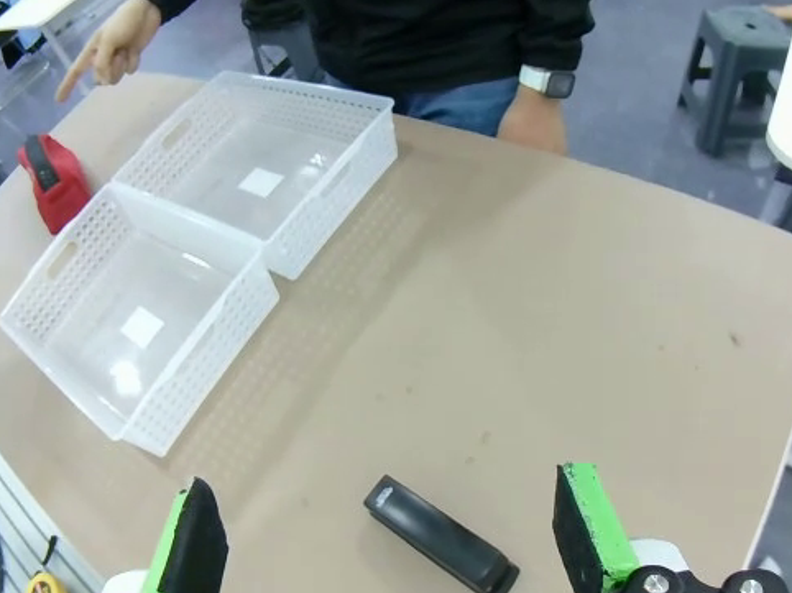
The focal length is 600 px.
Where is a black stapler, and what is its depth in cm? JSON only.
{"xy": [441, 539], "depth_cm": 38.7}
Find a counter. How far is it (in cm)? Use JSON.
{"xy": [610, 317], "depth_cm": 49.4}
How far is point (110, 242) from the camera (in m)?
0.637
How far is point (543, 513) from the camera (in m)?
0.423
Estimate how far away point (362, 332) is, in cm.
52.9
